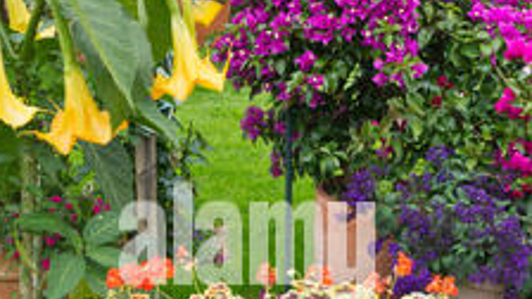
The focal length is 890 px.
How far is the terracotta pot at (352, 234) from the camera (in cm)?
280.3
